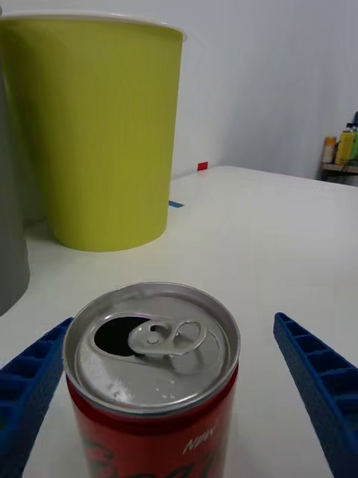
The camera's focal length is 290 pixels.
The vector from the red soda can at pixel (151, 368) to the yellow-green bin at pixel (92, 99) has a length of 10.1 inches.
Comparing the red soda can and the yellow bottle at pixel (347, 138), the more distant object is the yellow bottle.
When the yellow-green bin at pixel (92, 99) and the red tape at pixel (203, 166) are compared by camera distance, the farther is the red tape.
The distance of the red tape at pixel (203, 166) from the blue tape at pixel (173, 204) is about 10.4 inches.
